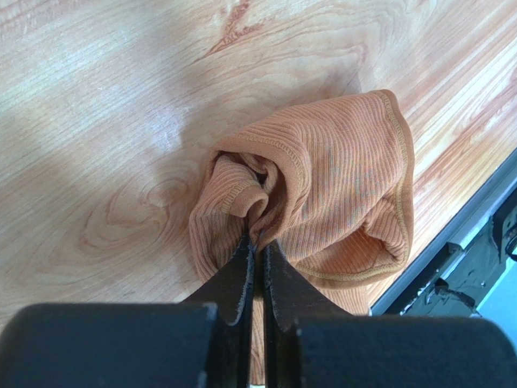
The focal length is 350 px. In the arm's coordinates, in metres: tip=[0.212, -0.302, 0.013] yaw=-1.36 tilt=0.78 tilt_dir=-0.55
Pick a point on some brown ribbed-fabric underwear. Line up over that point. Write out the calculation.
Brown ribbed-fabric underwear: at (341, 178)
Spot straight below the gripper: (248, 234)
Error right in the picture ≈ 0.019 m
Error up in the picture ≈ 0.032 m
Picture right, in the arm's axes = (cos(yaw), sin(yaw)) = (cos(-1.36), sin(-1.36)) = (0.209, -0.978)
Picture up, in the arm's axes = (-sin(yaw), cos(yaw)) = (0.978, 0.209)
Move = error right × picture right + error up × picture up = 0.019 × (0.209, -0.978) + 0.032 × (0.978, 0.209) = (0.035, -0.012) m
New position = tip + move = (0.212, -0.302) + (0.035, -0.012) = (0.247, -0.314) m
Distance to move = √(0.035² + (-0.012)²) = 0.037 m
Lined up before moving (within 0.02 m)? 0.037 ≥ 0.02, so no
